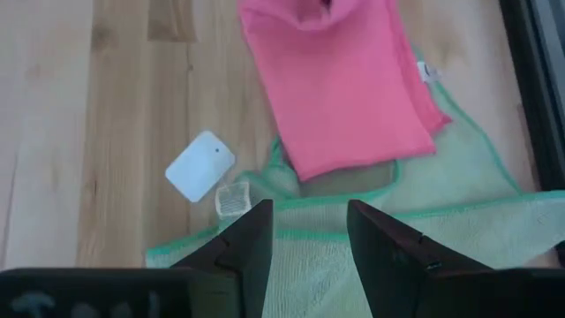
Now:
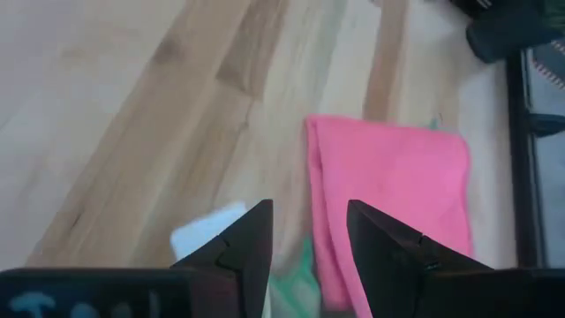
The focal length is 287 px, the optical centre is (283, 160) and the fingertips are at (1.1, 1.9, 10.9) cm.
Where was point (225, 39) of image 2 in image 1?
[142, 1]
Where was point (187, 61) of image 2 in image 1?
[119, 37]
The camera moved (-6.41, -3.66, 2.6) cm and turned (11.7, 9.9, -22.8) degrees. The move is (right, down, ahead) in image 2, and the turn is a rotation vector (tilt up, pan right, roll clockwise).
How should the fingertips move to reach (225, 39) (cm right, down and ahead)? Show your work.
Same point in image 1: (142, 1)
Lens distortion: small
Corrected for the turn = (142, 1) rotated by (-11.7, -9.9, 22.8) degrees = (158, 11)
Parallax in x = 158 - 225 = -67 px
Pixels from centre = 158 - 283 = -125 px
Depth = (focal length * move right - pixels from centre * move ahead) / parallax = (287 * (-6.41) - (-125) * 2.6) / (-67) = (-1839.67 - (-325)) / (-67) = -1514.67 / (-67) = 22.6 cm
Right of the camera ~ -4.7 cm
Down from the camera ~ -9.7 cm
Offset = (right, down, depth) - fingertips = (-4.7, -9.7, 22.6) - (1.1, 1.9, 10.9) = (-5.8, -11.6, 11.7) cm
Between the fingers? no
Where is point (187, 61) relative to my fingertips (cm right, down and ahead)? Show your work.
Same point in image 1: (119, 37)
Lens distortion: small
Corrected for the turn = (119, 37) rotated by (-11.7, -9.9, 22.8) degrees = (119, 29)
Parallax in x = 119 - 187 = -68 px
Pixels from centre = 119 - 283 = -164 px
Depth = (focal length * move right - pixels from centre * move ahead) / parallax = (287 * (-6.41) - (-164) * 2.6) / (-68) = (-1839.67 - (-426.4)) / (-68) = -1413.27 / (-68) = 20.8 cm
Right of the camera = (x - centre x) * depth / focal length = (187 - 283) * 20.8 / 287 = -7.0 cm
Down from the camera = (y - centre y) * depth / focal length = (61 - 160) * 20.8 / 287 = -7.2 cm
Offset = (right, down, depth) - fingertips = (-7.0, -7.2, 20.8) - (1.1, 1.9, 10.9) = (-8.1, -9.1, 9.9) cm
Between the fingers? no
